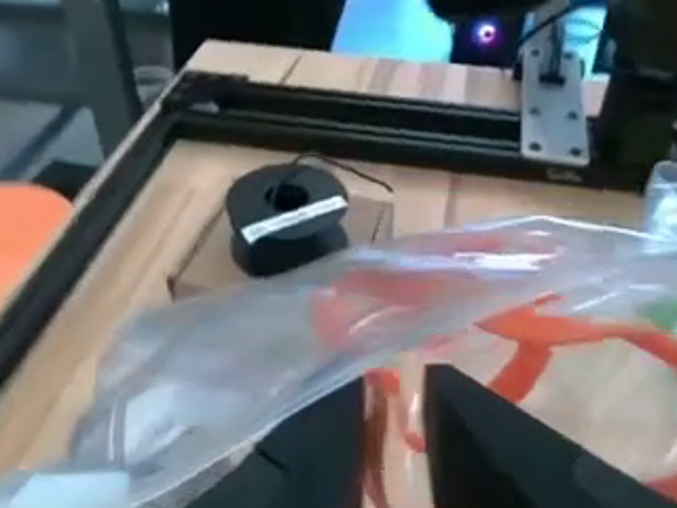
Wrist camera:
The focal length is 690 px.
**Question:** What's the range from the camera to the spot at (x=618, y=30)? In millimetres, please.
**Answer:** 447 mm

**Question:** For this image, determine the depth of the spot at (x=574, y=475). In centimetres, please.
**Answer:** 6.7 cm

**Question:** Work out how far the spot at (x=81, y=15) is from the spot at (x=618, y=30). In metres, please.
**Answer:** 0.937 m

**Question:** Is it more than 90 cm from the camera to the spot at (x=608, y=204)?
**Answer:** no

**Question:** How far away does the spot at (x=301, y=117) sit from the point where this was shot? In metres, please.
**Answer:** 0.588 m

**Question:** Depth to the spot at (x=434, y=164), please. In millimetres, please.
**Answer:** 546 mm

